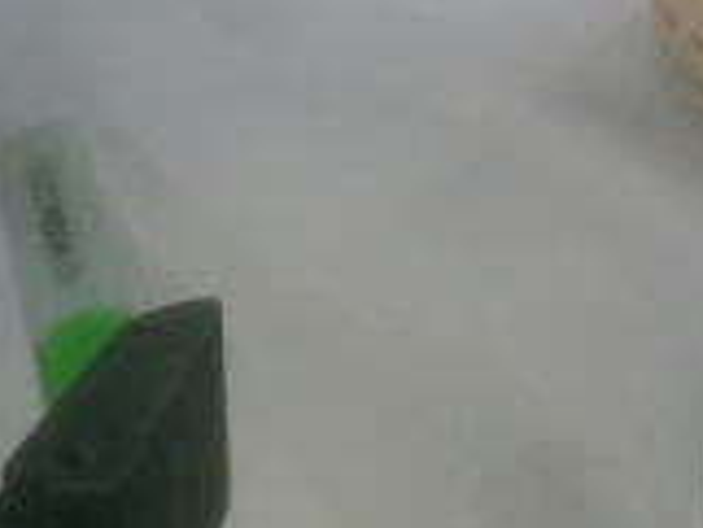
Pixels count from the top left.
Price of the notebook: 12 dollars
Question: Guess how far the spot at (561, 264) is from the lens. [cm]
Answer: 22.1 cm.

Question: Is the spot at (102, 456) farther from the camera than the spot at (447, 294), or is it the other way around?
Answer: The spot at (447, 294).

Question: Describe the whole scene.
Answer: A dark gripper finger reaches in from the lower left over a mostly bare, whitish surface. Beside it lies a pale, rounded tube-like item with a bright green section and dark printing, resembling a highlighter. Part of a beige, curved object with reddish marks shows in the top right corner.

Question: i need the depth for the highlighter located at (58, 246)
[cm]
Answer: 24.6 cm.

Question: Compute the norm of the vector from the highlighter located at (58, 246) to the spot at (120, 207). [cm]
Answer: 2.2 cm.

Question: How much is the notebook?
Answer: The notebook costs 12 dollars.

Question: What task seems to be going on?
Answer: Possibly reaching for the highlighter-like item

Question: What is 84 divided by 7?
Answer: 84 divided by 7 is 12.

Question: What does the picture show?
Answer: It shows a blurry close view of a pale and green highlighter-like item on a whitish surface, partly hidden by a dark gripper finger, with a beige object at the top right edge.

